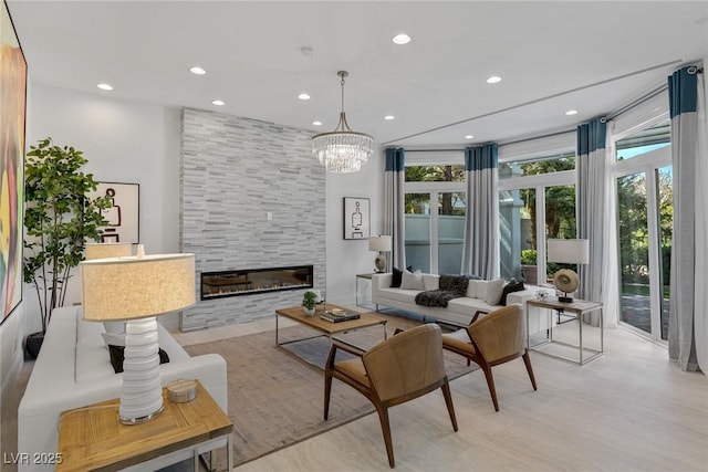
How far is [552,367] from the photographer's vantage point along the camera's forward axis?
3.74 meters

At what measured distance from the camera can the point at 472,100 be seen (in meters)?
4.76

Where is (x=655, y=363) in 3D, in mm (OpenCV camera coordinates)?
(3163, 1335, 3834)

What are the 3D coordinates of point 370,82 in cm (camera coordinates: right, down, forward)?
(18, -175, 415)

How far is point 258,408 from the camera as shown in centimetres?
289

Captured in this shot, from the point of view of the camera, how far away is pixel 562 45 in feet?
10.9

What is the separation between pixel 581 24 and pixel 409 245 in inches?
201

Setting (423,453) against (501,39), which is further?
(501,39)

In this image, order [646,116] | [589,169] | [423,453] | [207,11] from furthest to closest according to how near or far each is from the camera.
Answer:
[589,169] → [646,116] → [207,11] → [423,453]

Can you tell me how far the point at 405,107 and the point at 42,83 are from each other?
14.5ft

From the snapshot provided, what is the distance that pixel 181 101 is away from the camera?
15.9ft

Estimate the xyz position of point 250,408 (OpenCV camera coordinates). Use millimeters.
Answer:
(-819, 1366, 2893)

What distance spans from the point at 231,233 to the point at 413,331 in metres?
3.88

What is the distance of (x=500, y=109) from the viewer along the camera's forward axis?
16.9 ft

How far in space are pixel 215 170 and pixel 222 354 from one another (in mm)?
2645

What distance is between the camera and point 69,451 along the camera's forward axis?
1.38m

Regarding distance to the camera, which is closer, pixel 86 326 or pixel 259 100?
pixel 86 326

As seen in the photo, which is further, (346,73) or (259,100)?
(259,100)

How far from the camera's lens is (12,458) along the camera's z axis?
2.21 m

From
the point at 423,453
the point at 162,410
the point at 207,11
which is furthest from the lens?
the point at 207,11

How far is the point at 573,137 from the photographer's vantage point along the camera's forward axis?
5809 mm

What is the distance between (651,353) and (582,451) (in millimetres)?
2650

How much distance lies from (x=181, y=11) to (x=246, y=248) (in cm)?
343
